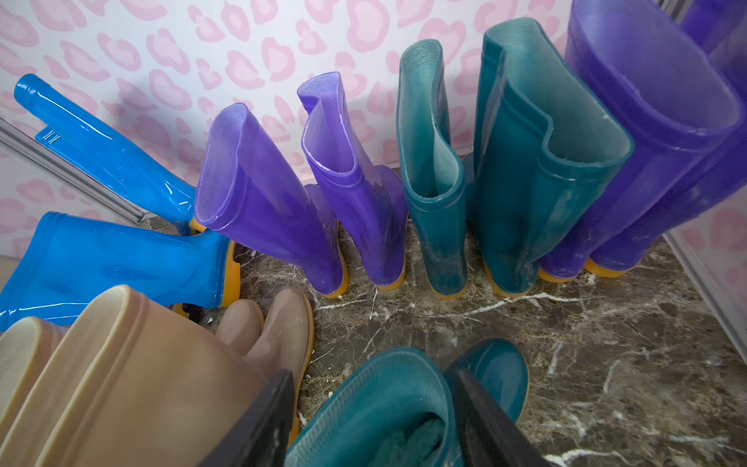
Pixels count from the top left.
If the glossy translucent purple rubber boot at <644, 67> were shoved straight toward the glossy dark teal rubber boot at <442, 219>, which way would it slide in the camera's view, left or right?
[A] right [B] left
[B]

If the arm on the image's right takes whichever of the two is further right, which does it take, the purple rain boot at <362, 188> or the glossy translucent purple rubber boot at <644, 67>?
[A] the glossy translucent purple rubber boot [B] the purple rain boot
[A]

